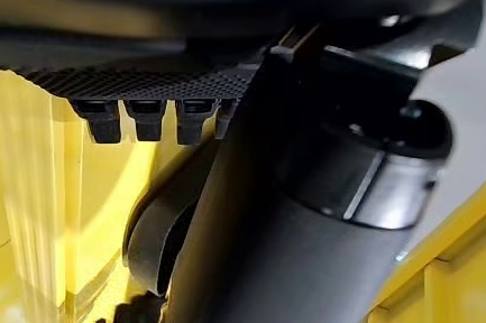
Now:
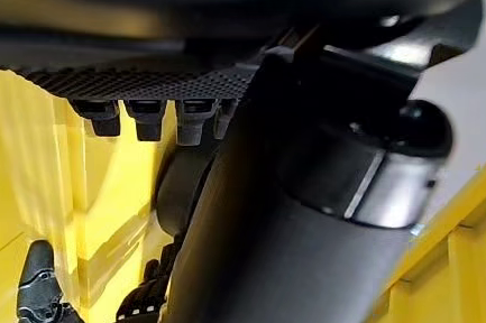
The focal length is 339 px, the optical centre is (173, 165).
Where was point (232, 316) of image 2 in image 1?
on the gripper
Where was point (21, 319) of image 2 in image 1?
moved
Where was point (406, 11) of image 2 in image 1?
on the gripper
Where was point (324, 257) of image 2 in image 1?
on the gripper
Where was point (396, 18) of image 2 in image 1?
on the gripper
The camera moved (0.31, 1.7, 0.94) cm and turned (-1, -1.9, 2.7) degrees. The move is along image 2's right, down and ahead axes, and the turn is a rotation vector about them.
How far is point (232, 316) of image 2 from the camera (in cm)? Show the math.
Same point in image 1: it moves with the camera, so can't triangulate
Depth by eye ≈ 6.8 cm
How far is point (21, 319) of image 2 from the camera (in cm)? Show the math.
Same point in image 1: it moved, so can't triangulate
Depth by eye ≈ 20.6 cm
